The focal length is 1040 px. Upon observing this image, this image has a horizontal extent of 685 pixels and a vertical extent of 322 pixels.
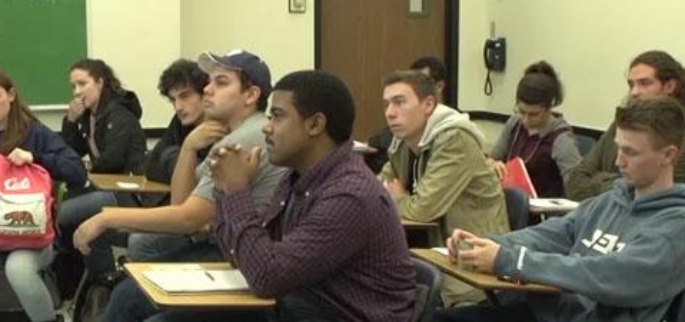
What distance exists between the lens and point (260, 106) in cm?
344

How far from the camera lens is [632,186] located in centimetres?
287

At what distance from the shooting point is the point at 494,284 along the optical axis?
2814mm

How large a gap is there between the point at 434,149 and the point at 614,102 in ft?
8.37

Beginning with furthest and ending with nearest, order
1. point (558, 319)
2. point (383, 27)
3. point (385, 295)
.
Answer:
point (383, 27) → point (558, 319) → point (385, 295)

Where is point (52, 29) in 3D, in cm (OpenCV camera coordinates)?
(-167, -76, 591)

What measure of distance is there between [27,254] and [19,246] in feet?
0.15

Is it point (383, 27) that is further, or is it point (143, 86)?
point (383, 27)

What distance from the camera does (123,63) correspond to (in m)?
6.03

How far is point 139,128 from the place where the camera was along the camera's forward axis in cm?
521

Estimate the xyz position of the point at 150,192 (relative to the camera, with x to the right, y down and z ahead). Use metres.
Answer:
(-0.83, 0.14, 4.48)

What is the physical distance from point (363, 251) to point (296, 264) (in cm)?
17

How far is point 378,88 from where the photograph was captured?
7.26 metres

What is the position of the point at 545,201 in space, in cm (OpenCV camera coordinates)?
(77, 15, 411)

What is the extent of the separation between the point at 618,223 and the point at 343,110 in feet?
2.69

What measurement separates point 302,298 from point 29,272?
178cm

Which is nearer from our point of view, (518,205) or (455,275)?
(455,275)

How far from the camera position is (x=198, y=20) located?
262 inches

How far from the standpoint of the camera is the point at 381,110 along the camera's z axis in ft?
23.9

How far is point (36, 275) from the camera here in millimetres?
3957

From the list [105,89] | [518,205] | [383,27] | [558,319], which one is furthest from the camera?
[383,27]

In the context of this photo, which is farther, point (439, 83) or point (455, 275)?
point (439, 83)

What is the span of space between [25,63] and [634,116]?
4.03 metres
